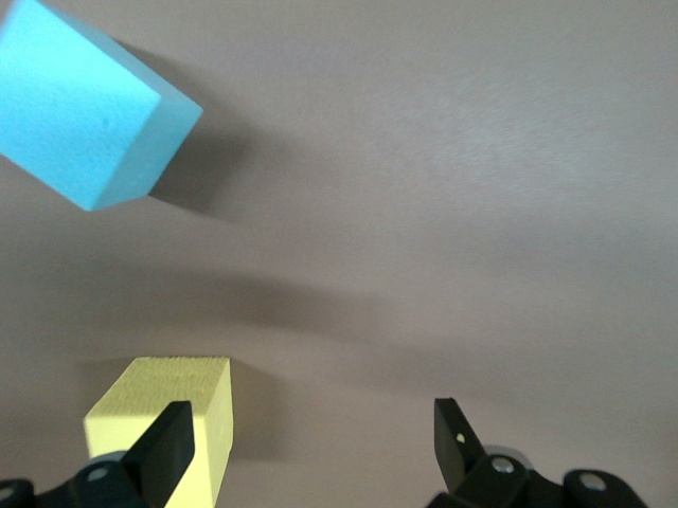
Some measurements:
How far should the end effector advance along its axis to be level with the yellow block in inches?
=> 2.4 in
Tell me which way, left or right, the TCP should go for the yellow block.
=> left
